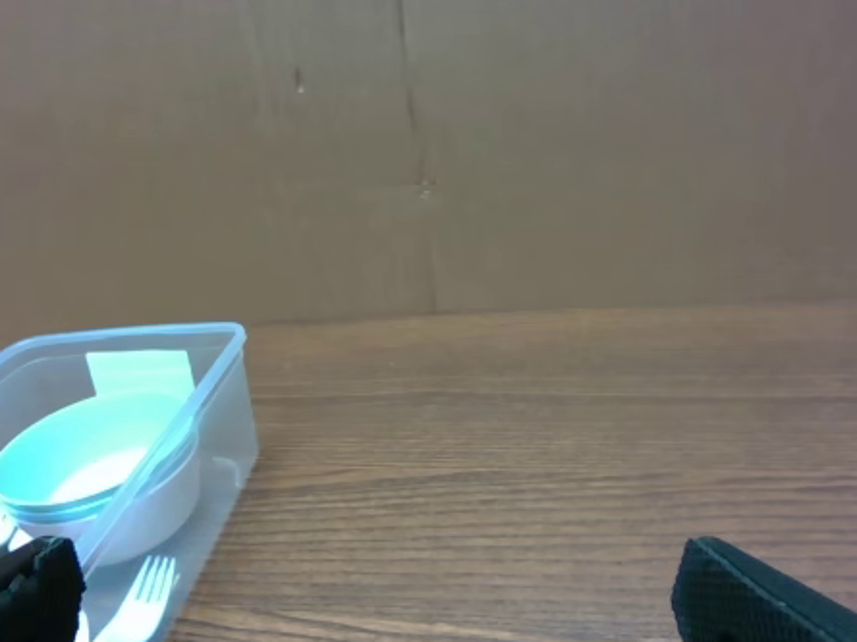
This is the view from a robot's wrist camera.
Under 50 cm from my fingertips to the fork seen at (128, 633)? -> yep
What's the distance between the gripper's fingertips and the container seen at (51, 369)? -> 43.1 cm
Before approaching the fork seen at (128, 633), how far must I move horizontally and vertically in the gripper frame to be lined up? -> 12.1 cm to the left, 18.9 cm down
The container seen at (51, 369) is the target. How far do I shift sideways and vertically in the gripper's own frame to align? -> 23.5 cm to the left, 13.5 cm down
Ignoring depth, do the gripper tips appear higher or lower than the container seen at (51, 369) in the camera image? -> lower
